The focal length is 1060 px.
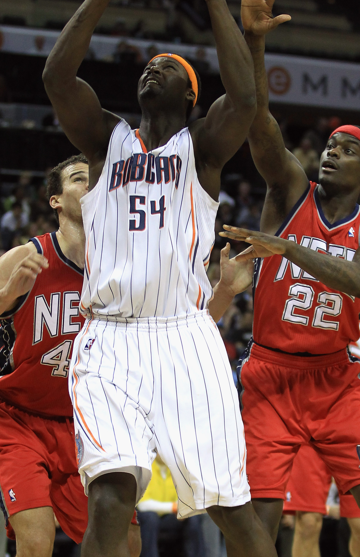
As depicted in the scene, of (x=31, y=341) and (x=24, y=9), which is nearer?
(x=31, y=341)

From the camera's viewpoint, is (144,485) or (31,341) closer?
(144,485)

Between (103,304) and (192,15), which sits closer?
(103,304)

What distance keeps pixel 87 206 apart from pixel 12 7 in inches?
782

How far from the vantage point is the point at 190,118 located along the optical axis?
65.5 feet

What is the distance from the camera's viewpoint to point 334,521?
34.1 ft

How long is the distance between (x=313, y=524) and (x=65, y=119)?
324 centimetres

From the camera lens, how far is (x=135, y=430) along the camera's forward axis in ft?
11.5

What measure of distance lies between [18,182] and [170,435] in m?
15.3

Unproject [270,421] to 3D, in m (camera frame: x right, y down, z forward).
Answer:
(0.37, 0.59, 4.36)

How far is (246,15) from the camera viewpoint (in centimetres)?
425

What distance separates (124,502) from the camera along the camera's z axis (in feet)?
11.4

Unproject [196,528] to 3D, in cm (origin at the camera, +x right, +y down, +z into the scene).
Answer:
(15, 233, 980)

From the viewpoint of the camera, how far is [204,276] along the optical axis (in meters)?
3.83

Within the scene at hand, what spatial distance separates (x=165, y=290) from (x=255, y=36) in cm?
123

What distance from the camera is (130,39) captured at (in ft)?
74.2

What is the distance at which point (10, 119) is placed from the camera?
19353 millimetres

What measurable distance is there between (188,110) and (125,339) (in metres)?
0.98

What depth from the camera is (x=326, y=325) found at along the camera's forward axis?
4.45 m

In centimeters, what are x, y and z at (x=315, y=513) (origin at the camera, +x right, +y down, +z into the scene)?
(78, 135, 605)

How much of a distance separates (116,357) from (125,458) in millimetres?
367

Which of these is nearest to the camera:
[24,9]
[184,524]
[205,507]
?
[205,507]

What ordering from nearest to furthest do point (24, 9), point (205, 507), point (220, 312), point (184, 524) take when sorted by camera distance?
point (205, 507), point (220, 312), point (184, 524), point (24, 9)
